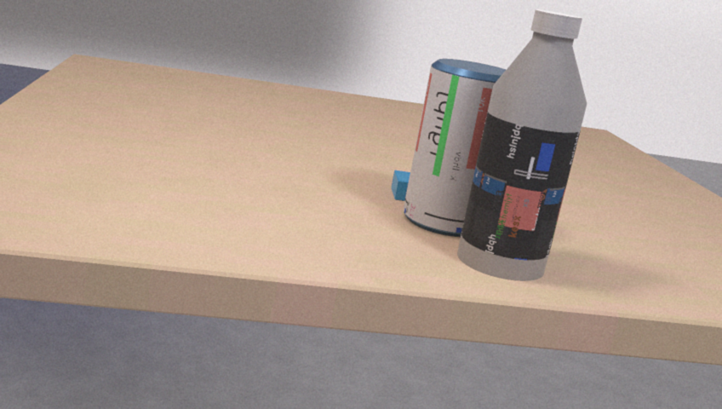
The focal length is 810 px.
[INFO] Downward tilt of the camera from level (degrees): 18 deg
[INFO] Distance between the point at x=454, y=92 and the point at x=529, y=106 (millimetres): 78 millimeters
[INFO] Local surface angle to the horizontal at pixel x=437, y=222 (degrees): 90 deg
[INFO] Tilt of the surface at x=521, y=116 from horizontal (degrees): 90 deg
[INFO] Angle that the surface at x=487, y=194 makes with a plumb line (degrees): 0 deg
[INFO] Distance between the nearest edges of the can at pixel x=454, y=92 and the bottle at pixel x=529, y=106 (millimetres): 12 millimeters
